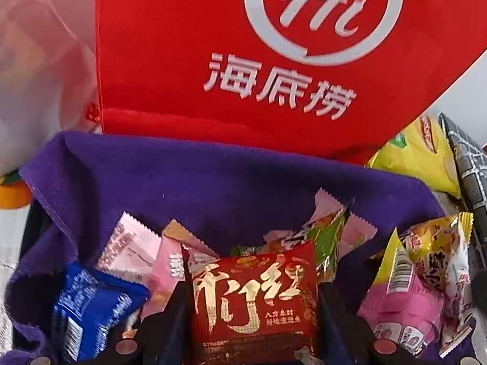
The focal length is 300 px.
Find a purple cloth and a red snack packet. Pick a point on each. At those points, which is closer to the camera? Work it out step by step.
Purple cloth: pixel (210, 186), depth ≈ 21.5 cm
Red snack packet: pixel (254, 313), depth ≈ 9.5 cm
Comparison: 9.5 < 21.5
Answer: red snack packet
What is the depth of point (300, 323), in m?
0.094
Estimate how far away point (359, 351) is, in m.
0.074
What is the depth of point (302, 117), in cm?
19.3
